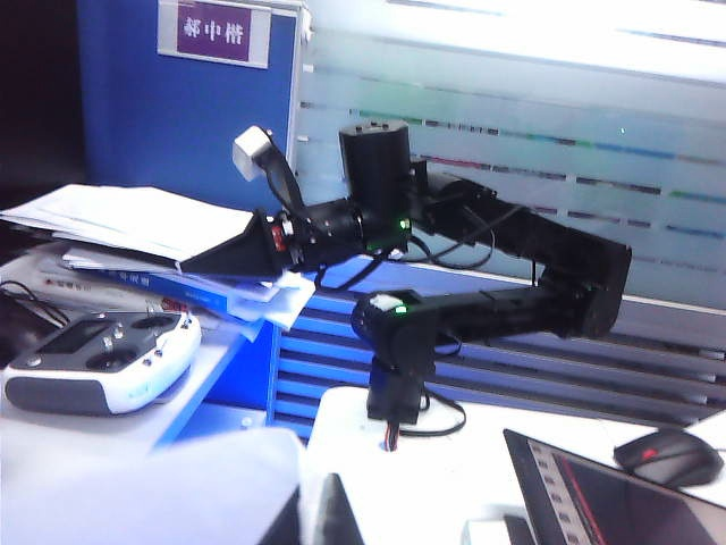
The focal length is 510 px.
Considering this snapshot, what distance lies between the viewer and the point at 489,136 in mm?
896

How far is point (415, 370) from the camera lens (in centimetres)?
50.8

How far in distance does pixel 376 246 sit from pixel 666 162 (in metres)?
0.67

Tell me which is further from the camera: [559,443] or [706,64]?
[706,64]

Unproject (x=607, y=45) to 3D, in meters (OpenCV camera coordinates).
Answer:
(0.377, -0.366, 0.831)

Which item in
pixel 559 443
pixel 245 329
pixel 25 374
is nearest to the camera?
pixel 25 374

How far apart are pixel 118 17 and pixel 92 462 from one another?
697 millimetres

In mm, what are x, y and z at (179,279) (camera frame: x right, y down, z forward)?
(-257, 8, 688)

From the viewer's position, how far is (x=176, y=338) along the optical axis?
0.57m

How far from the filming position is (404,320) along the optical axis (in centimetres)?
47.9

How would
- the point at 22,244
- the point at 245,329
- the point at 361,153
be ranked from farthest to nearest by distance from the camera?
the point at 22,244 > the point at 245,329 > the point at 361,153

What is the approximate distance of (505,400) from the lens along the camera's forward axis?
1.05m

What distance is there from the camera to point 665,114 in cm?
85.7

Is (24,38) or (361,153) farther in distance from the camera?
(24,38)

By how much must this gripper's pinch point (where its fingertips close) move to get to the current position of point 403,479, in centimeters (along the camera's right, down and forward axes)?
(3.8, 15.3, 38.4)

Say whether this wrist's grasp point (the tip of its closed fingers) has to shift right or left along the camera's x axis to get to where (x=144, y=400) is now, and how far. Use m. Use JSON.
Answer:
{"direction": "left", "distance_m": 0.213}

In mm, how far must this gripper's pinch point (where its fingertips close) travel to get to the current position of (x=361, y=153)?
373

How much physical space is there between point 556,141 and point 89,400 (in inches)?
30.99

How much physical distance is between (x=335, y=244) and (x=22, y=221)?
0.49 meters

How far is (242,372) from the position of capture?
39.39 inches

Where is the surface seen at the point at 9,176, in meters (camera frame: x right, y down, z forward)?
(-0.526, -0.141, 0.748)

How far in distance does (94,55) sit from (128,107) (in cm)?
8.9

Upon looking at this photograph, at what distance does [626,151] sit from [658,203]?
0.11 meters

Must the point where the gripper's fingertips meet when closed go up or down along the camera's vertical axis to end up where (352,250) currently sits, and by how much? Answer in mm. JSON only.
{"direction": "up", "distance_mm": 59}

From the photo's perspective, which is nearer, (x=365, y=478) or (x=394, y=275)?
(x=365, y=478)

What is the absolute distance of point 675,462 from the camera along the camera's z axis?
514 mm

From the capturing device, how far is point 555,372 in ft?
3.35
